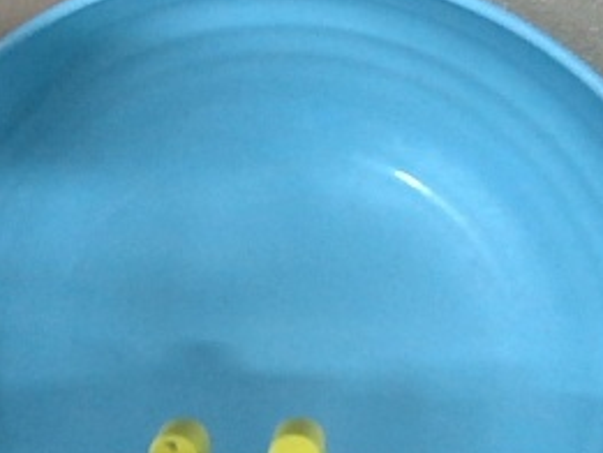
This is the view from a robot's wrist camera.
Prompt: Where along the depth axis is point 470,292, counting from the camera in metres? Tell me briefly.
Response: Roughly 0.204 meters from the viewpoint.

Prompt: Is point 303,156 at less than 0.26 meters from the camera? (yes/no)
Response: yes

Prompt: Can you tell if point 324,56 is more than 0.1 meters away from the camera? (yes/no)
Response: yes

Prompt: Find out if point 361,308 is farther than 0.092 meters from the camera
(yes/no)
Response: yes

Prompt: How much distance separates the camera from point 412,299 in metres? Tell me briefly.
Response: Somewhere near 0.205 meters.

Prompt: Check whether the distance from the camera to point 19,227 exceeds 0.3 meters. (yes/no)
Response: no

